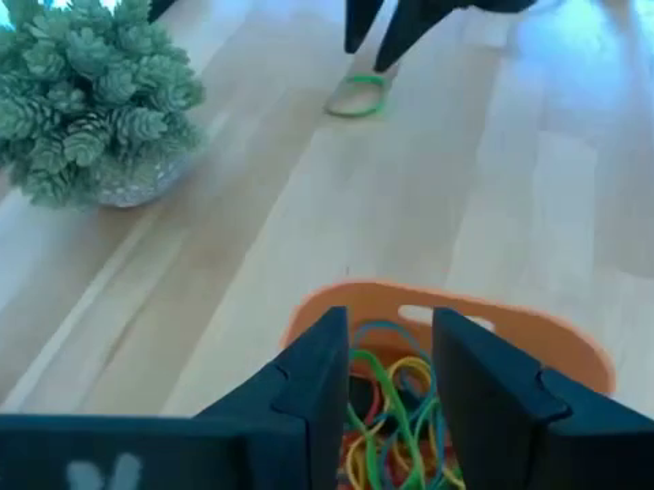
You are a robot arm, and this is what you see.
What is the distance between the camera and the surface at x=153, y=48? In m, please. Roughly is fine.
0.29 metres
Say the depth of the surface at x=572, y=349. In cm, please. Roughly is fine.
20 centimetres
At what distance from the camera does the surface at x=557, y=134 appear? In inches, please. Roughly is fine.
15 inches
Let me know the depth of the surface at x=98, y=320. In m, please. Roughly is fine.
0.29 metres
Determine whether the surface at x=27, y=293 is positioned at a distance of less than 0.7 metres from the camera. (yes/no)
Yes
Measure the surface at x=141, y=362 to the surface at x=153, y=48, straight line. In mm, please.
203 millimetres
